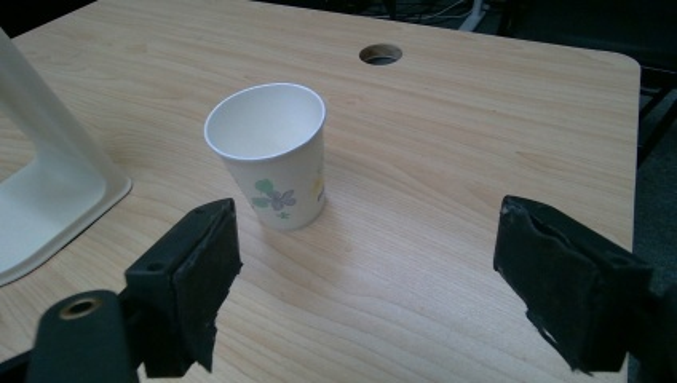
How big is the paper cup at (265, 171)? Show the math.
Physical size: about 9.3 cm
Edge pixels: (265, 85), (265, 224)
Apparent size = 224 - 85 = 139 px
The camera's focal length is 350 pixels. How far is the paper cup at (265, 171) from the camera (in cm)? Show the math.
Depth = focal length * physical size / apparent size = 350 * 9.3 / 139 = 23.4 cm
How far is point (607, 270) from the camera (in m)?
0.061
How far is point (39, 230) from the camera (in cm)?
25.2
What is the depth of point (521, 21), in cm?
90.7
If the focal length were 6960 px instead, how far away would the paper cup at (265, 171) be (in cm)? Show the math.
Depth = focal length * physical size / apparent size = 6960 * 9.3 / 139 = 465.7 cm
